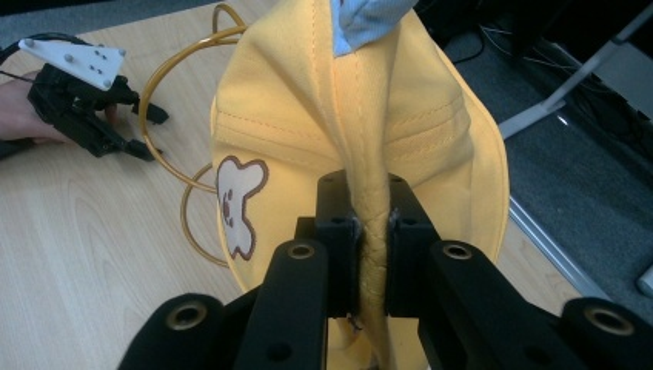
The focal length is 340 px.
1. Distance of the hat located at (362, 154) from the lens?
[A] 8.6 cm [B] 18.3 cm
[A] 8.6 cm
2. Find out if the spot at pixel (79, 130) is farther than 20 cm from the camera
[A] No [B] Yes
[B] Yes
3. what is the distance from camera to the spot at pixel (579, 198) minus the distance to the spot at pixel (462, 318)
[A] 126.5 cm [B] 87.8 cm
[A] 126.5 cm
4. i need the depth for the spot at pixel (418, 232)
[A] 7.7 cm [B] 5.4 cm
[A] 7.7 cm
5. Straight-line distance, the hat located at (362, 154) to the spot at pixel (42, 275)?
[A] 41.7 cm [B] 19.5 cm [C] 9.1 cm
[A] 41.7 cm
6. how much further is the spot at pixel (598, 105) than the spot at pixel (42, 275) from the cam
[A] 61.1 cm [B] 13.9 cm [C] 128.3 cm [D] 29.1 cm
[C] 128.3 cm
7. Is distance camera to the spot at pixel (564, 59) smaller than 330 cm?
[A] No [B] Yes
[B] Yes
